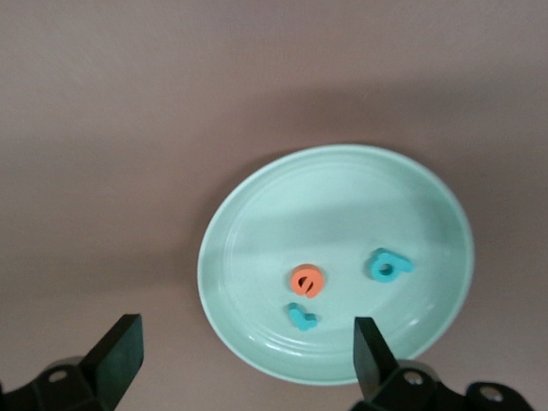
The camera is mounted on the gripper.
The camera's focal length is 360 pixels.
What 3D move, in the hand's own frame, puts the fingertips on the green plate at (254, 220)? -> 0.003 meters to the left / 0.027 meters up / 0.106 meters forward
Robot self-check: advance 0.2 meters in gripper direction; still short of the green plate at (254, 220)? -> no
